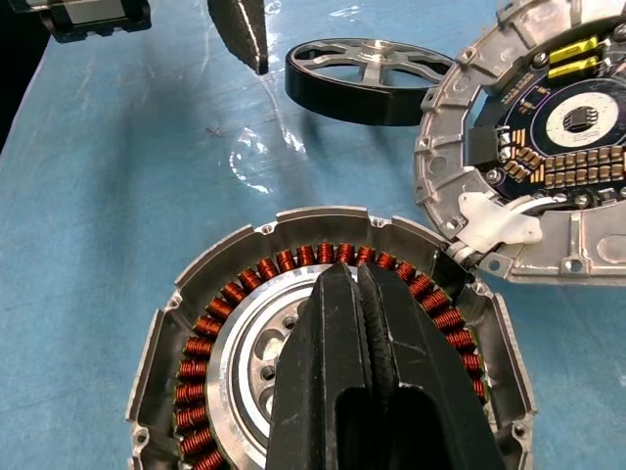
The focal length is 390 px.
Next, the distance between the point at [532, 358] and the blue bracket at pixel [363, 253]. not in frame
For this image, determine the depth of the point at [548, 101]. approx. 10.8cm
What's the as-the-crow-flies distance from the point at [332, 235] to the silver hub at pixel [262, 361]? approx. 4.4cm
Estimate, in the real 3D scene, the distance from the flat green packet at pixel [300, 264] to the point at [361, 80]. not in the image
